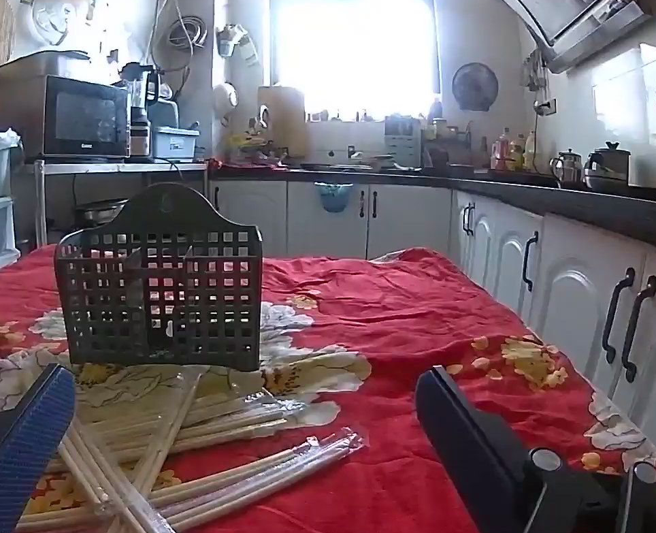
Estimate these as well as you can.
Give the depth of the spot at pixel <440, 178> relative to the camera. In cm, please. 194.9 cm
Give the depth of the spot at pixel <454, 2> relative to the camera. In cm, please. 224.3 cm
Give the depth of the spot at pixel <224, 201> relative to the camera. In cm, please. 213.0 cm
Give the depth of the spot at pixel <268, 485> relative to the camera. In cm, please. 21.4 cm
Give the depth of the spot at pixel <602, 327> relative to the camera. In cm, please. 50.5 cm
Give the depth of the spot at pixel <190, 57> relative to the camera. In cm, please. 213.2 cm
